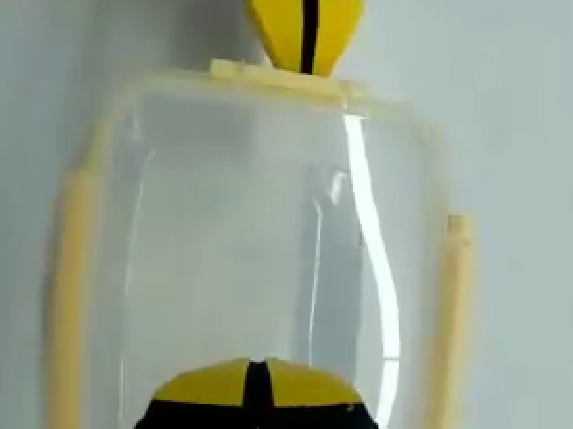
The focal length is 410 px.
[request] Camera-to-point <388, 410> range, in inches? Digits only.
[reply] 8.2
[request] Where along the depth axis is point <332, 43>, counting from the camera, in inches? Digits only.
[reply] 6.0
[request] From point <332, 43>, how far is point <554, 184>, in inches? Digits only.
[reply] 8.9
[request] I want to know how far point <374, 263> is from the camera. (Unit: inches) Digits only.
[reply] 8.7
